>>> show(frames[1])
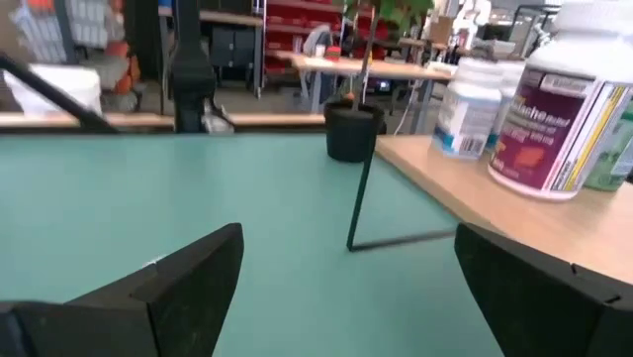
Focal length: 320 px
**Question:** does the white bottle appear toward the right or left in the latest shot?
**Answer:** right

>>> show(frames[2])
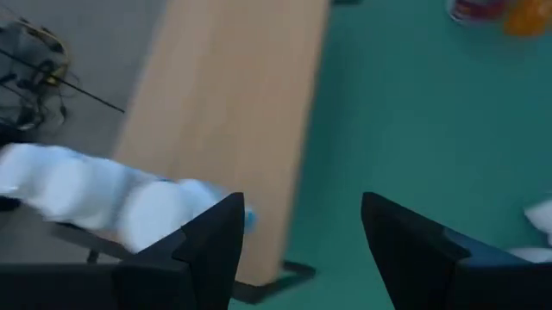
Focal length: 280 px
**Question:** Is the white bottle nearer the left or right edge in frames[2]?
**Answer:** left

